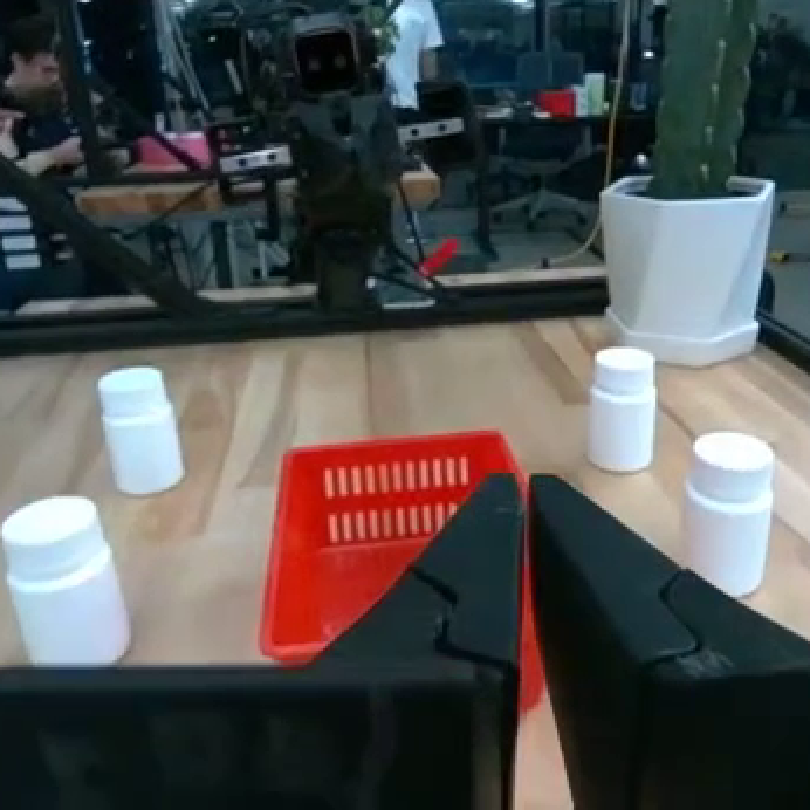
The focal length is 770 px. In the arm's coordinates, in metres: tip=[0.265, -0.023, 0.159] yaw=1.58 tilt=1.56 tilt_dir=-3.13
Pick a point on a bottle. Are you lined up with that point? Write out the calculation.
Bottle: at (62, 567)
Where the gripper would land if lowered straight down: below the picture
Error right in the picture ≈ -0.180 m
Error up in the picture ≈ 0.160 m
Picture right, in the arm's axes = (cos(yaw), sin(yaw)) = (cos(1.58), sin(1.58)) = (-0.009, 1.000)
Picture up, in the arm's axes = (-sin(yaw), cos(yaw)) = (-1.000, -0.009)
Move = error right * picture right + error up * picture up = -0.180 * (-0.009, 1.000) + 0.160 * (-1.000, -0.009) = (-0.158, -0.181) m
Target = tip + move = (0.265, -0.023) + (-0.158, -0.181) = (0.107, -0.204) m
Length of the move = sqrt((-0.158)^2 + (-0.181)^2) = 0.240 m
Lined up (within 0.02 m)? 0.240 >= 0.02, so no
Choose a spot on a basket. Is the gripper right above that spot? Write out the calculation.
Basket: at (368, 492)
Where the gripper would land if lowered straight down: below the picture
Error right in the picture ≈ -0.071 m
Error up in the picture ≈ 0.257 m
Picture right, in the arm's axes = (cos(yaw), sin(yaw)) = (cos(1.58), sin(1.58)) = (-0.009, 1.000)
Picture up, in the arm's axes = (-sin(yaw), cos(yaw)) = (-1.000, -0.009)
Move = error right * picture right + error up * picture up = -0.071 * (-0.009, 1.000) + 0.257 * (-1.000, -0.009) = (-0.256, -0.073) m
Target = tip + move = (0.265, -0.023) + (-0.256, -0.073) = (0.009, -0.096) m
Length of the move = sqrt((-0.256)^2 + (-0.073)^2) = 0.266 m
Lined up (within 0.02 m)? 0.266 >= 0.02, so no
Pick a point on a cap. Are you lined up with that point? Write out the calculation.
Cap: at (729, 471)
Where the gripper would land if lowered straight down: below the picture
Error right in the picture ≈ 0.099 m
Error up in the picture ≈ 0.208 m
Picture right, in the arm's axes = (cos(yaw), sin(yaw)) = (cos(1.58), sin(1.58)) = (-0.009, 1.000)
Picture up, in the arm's axes = (-sin(yaw), cos(yaw)) = (-1.000, -0.009)
Move = error right * picture right + error up * picture up = 0.099 * (-0.009, 1.000) + 0.208 * (-1.000, -0.009) = (-0.209, 0.097) m
Target = tip + move = (0.265, -0.023) + (-0.209, 0.097) = (0.056, 0.074) m
Length of the move = sqrt((-0.209)^2 + 0.097^2) = 0.230 m
Lined up (within 0.02 m)? 0.230 >= 0.02, so no
